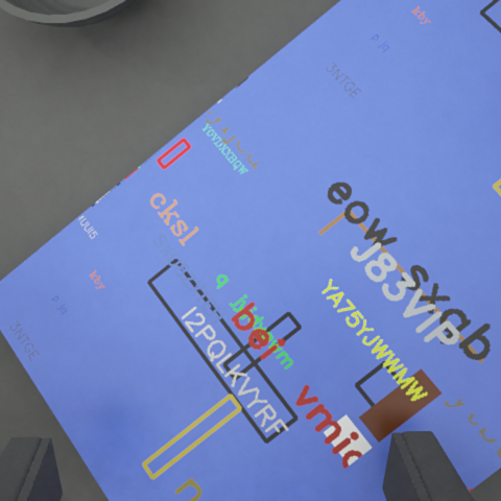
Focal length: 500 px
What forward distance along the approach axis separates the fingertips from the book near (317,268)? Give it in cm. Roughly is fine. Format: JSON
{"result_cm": 4}
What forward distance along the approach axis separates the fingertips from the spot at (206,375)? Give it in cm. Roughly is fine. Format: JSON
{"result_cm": 3}
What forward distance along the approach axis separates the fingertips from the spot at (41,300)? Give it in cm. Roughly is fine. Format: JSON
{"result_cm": 5}
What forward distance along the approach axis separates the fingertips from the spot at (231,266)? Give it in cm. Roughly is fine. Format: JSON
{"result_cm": 4}
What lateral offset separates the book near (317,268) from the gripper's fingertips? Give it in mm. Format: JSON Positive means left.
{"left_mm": -30}
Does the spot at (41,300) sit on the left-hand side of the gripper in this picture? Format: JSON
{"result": true}
